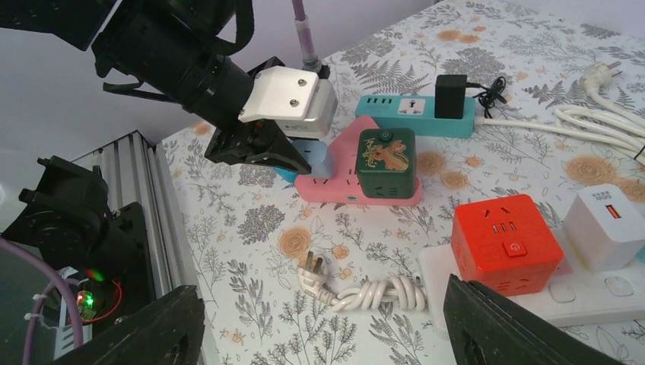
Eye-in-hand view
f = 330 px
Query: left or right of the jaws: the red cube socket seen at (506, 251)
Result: right
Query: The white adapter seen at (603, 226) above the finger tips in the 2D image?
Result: yes
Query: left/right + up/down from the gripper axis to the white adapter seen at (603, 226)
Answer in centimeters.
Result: right: 20.0 centimeters, down: 5.8 centimeters
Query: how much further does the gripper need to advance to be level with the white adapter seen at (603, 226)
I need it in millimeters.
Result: 136 millimeters
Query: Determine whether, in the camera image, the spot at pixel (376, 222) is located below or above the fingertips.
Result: above
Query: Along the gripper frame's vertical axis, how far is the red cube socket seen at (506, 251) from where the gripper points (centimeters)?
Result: down: 7.1 centimeters
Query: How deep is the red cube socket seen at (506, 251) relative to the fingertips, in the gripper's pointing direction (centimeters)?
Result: 12.1 centimeters
